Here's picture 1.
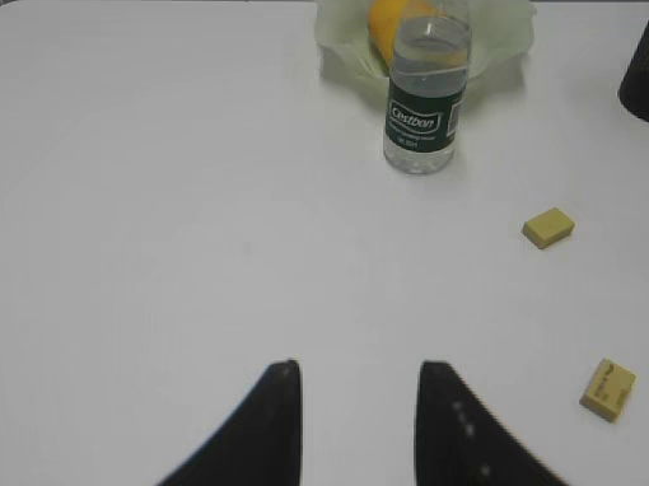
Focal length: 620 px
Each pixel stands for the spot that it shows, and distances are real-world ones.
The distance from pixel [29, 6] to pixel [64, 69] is 13 cm.
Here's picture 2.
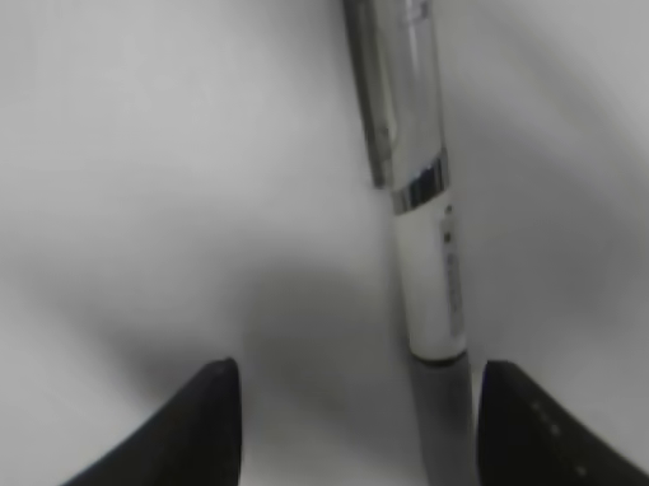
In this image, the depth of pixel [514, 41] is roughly 11 cm.
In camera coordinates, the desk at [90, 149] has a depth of 12 cm.
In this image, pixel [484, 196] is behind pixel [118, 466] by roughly 4 cm.
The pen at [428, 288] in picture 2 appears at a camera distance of 12 cm.
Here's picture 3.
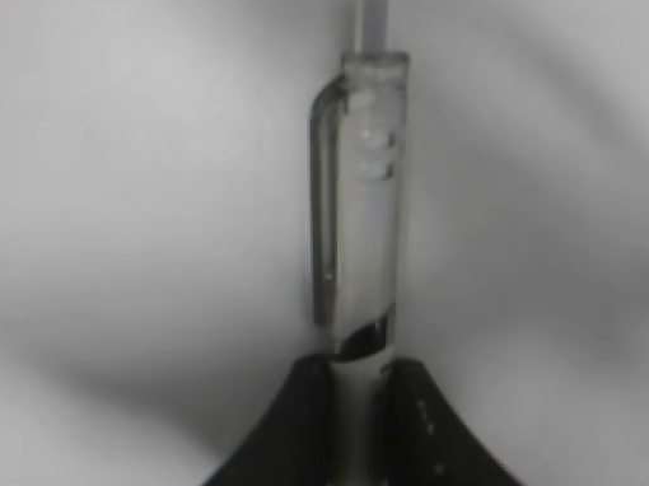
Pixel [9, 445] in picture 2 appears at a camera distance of 14 cm.
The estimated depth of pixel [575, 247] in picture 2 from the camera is 12 cm.
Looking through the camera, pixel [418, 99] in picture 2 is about 11 cm away.
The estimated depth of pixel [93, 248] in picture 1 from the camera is 45 cm.
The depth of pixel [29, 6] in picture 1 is 67 cm.
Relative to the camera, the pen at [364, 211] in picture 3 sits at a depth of 10 cm.
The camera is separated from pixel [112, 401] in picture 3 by 11 cm.
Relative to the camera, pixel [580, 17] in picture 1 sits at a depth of 67 cm.
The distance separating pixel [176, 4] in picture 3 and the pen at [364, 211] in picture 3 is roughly 4 cm.
